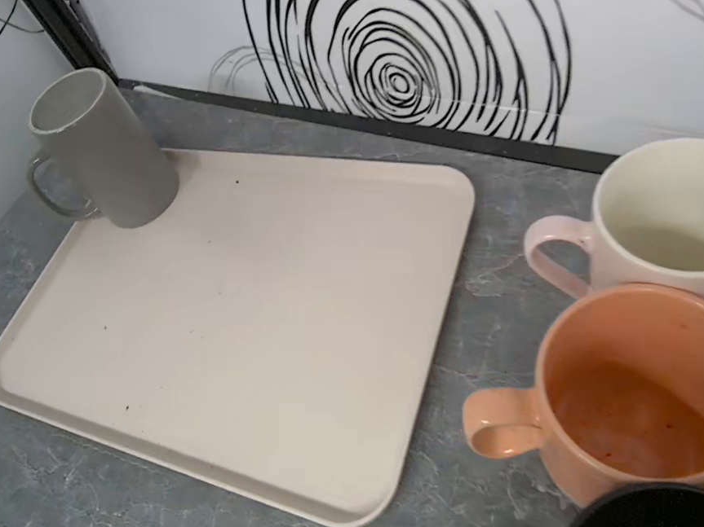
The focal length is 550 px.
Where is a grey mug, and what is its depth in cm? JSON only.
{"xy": [88, 131], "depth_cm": 44.6}
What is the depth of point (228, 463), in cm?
37.5
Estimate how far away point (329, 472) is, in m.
0.35
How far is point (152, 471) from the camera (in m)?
0.39
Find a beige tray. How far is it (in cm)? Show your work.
Location: (223, 338)
Opposite edges: (175, 468), (287, 156)
Apparent span = √((287 − 175)² + (468 − 156)²) = 331 px
Real span ≈ 27.0 cm
Distance = focal length × real span ÷ apparent span = 550 × 27.0 ÷ 331 = 44.9 cm
